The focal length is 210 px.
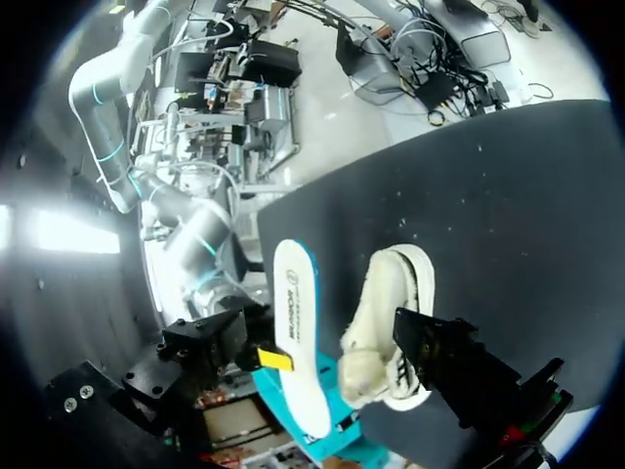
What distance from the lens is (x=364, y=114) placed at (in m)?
1.10

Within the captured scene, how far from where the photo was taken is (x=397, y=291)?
10.28 inches

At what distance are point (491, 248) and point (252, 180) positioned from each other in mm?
2955

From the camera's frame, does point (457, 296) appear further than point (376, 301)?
No

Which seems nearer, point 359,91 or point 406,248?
point 406,248

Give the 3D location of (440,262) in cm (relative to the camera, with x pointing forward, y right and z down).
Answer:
(21.8, 14.8, 2.7)

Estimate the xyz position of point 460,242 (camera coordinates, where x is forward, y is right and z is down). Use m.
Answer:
(0.194, 0.160, 0.003)

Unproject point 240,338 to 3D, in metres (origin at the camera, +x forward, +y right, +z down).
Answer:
(0.095, -0.041, 0.052)

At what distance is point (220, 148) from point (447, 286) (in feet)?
13.46

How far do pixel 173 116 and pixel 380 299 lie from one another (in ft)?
6.22

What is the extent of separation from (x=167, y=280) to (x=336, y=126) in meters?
5.08

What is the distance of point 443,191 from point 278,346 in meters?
0.26

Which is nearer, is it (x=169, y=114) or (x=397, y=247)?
(x=397, y=247)

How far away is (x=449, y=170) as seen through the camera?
0.19 m

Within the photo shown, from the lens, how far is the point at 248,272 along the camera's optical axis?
4.379 feet

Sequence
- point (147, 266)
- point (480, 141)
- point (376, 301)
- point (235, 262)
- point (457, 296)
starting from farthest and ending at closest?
point (147, 266) > point (235, 262) > point (376, 301) > point (457, 296) > point (480, 141)

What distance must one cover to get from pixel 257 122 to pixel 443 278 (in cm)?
196.8

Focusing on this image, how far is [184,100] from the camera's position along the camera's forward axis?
1417 millimetres

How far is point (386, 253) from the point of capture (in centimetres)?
22.8

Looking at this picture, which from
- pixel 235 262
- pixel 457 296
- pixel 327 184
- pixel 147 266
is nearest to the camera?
pixel 457 296

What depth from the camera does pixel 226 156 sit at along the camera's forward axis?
9.620ft

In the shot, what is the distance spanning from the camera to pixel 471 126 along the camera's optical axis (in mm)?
155

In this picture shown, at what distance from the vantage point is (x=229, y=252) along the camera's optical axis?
4.211ft
